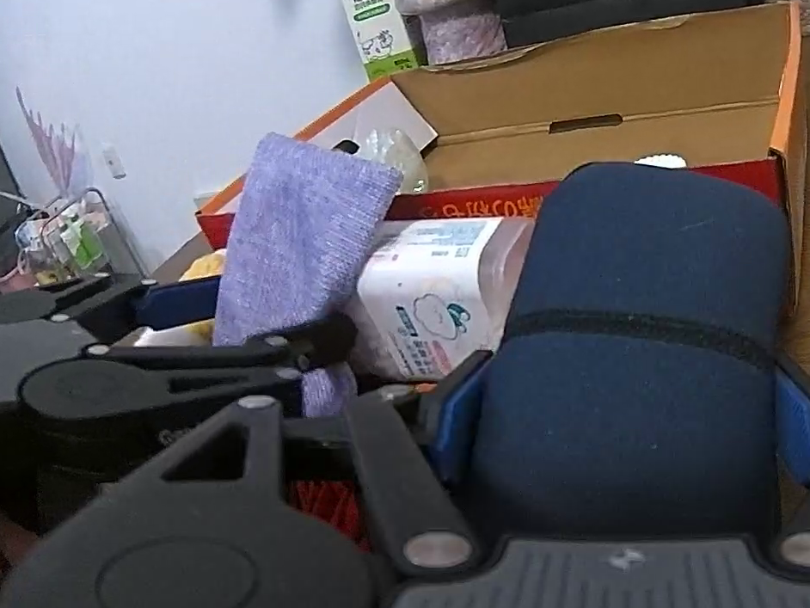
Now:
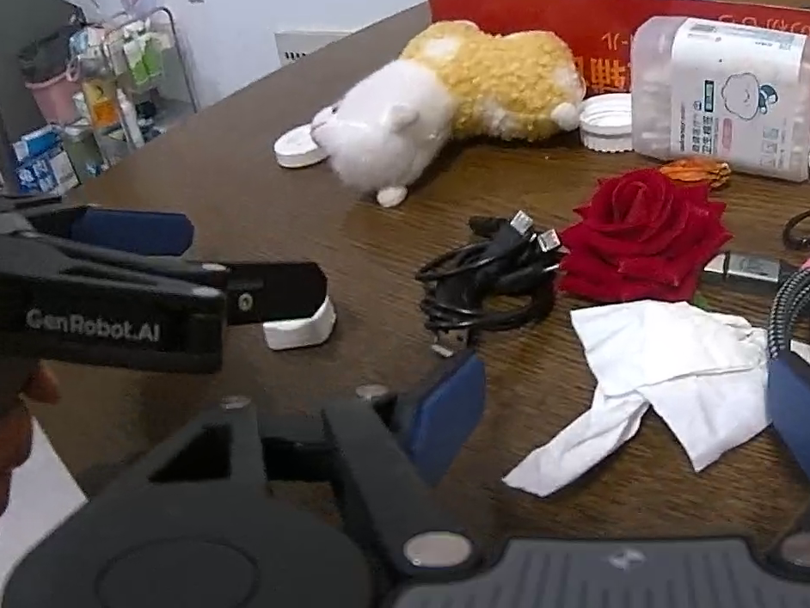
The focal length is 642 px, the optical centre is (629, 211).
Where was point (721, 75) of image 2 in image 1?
[406, 299]
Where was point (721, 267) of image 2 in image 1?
hidden
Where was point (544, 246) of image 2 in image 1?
hidden
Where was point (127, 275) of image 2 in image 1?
on the gripper
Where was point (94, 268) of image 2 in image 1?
on the gripper
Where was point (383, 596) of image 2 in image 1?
on the gripper
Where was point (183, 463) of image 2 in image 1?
on the gripper
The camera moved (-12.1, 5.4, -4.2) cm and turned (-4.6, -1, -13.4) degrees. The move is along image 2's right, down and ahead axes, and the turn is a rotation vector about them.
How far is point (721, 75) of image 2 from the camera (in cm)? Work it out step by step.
Match in image 1: (406, 299)
Lens distortion: too large to triangulate
Depth by eye ≈ 27.0 cm
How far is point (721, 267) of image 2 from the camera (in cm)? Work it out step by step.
Match in image 1: hidden, so can't triangulate
Depth by eye ≈ 22.1 cm
